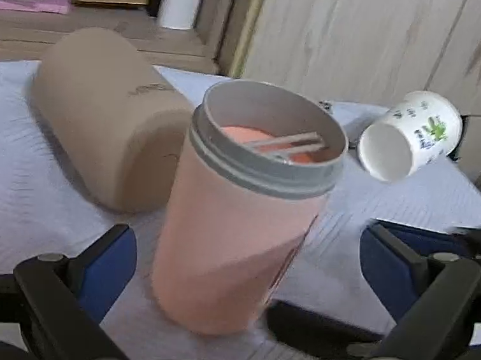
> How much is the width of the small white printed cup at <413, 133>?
0.057 meters
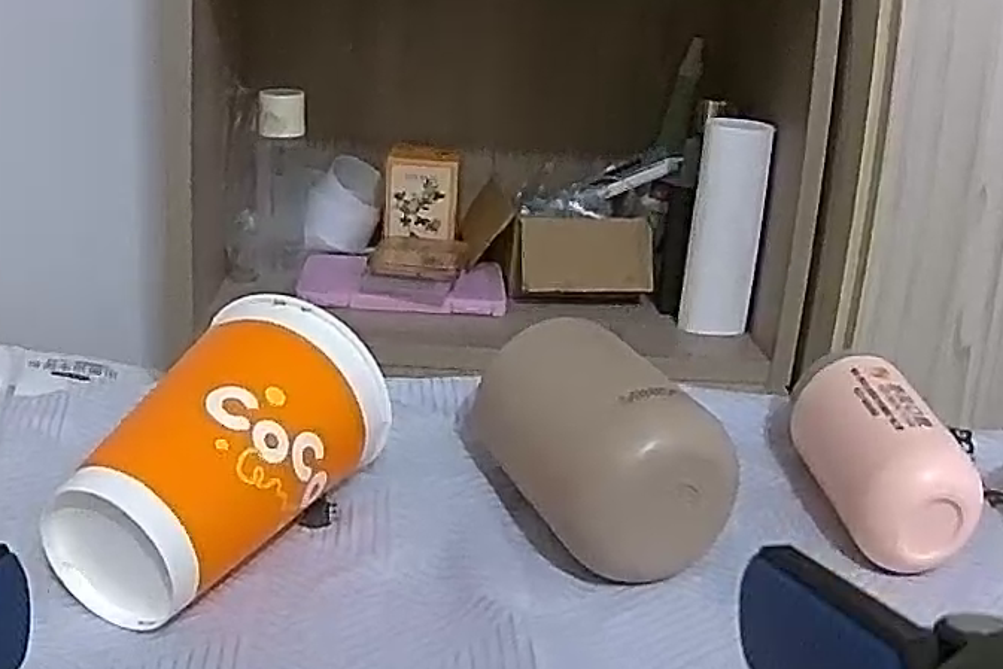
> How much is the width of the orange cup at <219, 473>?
0.072 meters
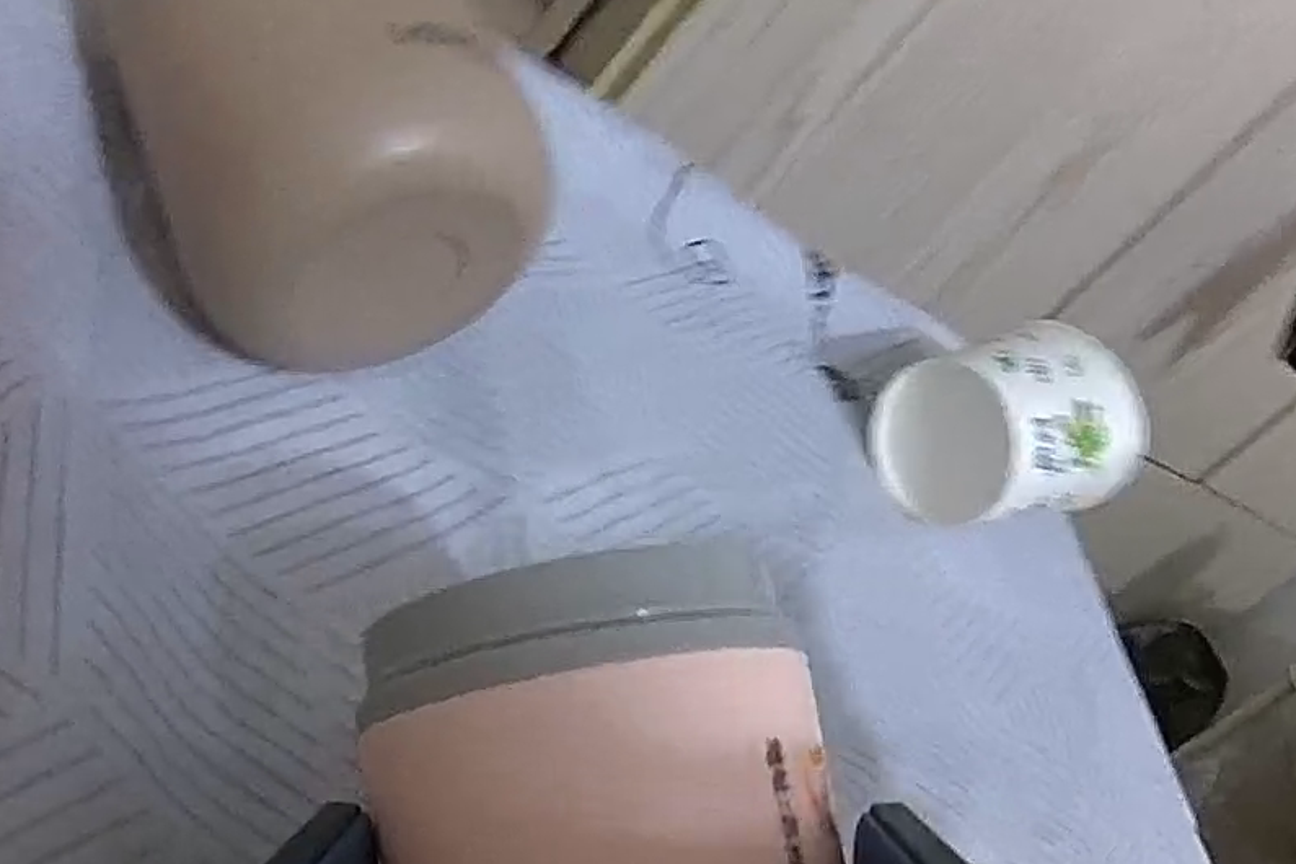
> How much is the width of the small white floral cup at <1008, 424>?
0.054 meters
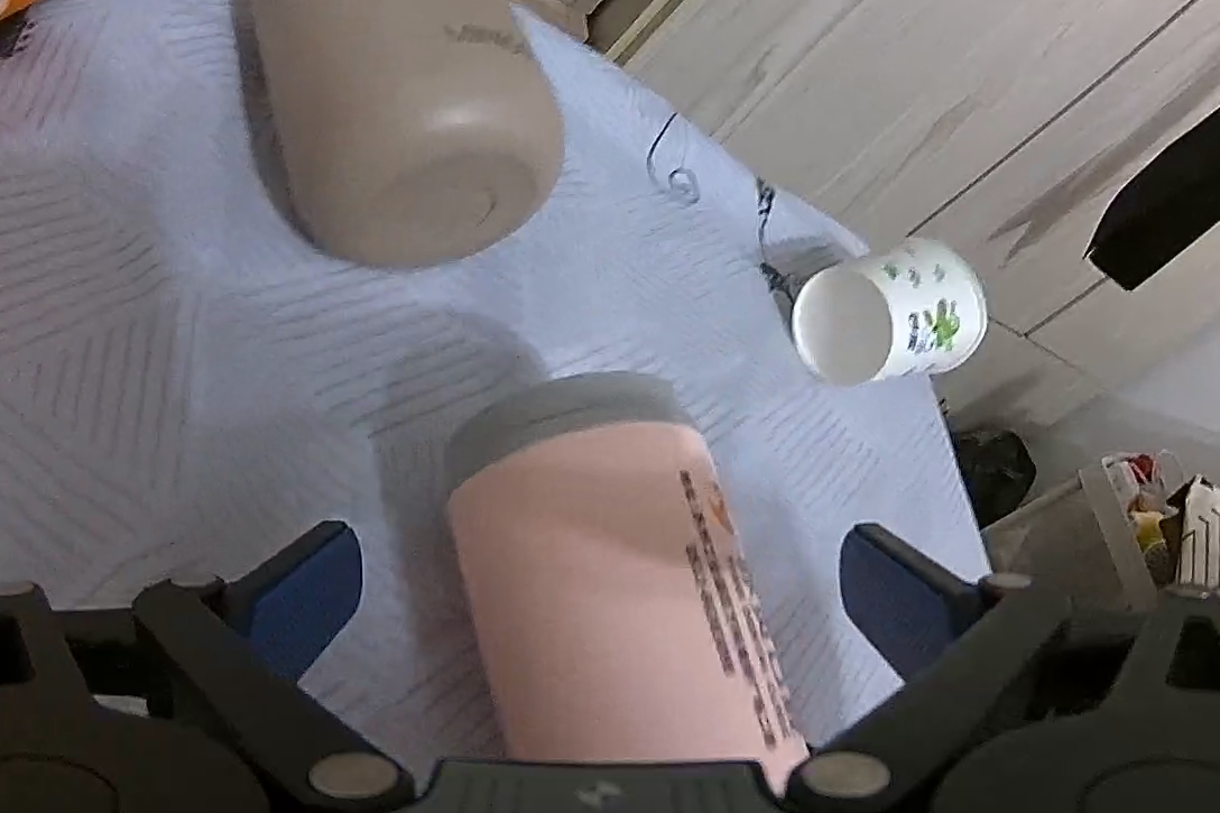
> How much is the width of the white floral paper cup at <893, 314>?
0.054 meters
